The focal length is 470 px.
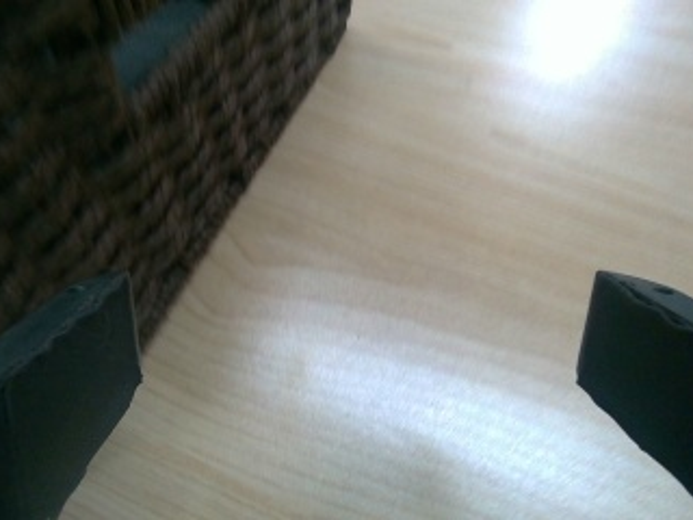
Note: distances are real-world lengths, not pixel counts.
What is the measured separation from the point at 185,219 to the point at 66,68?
7.4cm

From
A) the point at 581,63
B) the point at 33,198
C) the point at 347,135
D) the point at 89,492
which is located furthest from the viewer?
the point at 581,63

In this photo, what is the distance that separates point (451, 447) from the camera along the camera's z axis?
0.509ft

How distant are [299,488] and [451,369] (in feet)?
0.212

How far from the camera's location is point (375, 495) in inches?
5.80

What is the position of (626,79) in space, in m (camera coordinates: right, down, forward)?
(0.141, -0.091, 0.245)

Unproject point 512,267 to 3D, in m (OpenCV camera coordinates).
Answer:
(0.064, 0.003, 0.189)

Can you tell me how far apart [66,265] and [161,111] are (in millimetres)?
52

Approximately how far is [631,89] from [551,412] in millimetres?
172

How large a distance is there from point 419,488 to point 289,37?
0.177 metres

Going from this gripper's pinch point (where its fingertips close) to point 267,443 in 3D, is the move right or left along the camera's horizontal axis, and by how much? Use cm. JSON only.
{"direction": "left", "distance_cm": 2.7}

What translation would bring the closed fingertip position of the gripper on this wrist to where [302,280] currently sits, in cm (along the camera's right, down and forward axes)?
(-1.9, 0.2, 7.1)

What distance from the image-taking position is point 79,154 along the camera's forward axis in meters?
0.112

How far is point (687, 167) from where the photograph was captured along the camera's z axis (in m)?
0.216

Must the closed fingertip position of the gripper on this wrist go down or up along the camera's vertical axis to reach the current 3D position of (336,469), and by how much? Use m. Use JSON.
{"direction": "down", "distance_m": 0.060}

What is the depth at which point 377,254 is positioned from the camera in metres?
0.190

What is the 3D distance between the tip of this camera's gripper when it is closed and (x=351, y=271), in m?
0.073

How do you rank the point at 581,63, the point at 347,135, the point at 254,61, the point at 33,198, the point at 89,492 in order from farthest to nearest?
the point at 581,63, the point at 347,135, the point at 254,61, the point at 89,492, the point at 33,198

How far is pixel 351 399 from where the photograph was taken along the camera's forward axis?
0.529 feet

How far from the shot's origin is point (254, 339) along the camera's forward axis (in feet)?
0.560

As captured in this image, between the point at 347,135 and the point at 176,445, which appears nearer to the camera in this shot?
the point at 176,445

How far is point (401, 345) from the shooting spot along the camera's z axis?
172 millimetres

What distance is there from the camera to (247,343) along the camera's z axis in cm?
17.0

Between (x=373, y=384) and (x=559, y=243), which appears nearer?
(x=373, y=384)

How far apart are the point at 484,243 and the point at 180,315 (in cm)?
12.3

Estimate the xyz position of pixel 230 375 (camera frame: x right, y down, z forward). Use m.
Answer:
(-0.041, 0.041, 0.164)

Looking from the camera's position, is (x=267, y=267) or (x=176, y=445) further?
(x=267, y=267)
